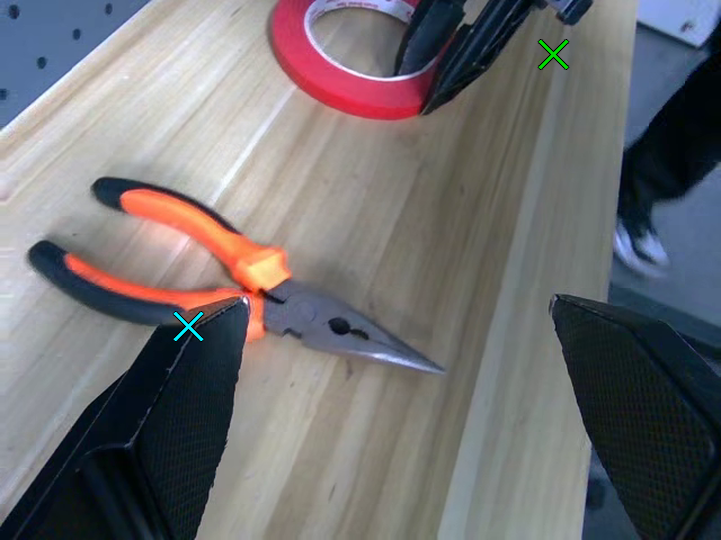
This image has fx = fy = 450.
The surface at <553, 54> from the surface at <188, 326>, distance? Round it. ~12 inches
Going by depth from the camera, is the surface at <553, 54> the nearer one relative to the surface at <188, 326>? no
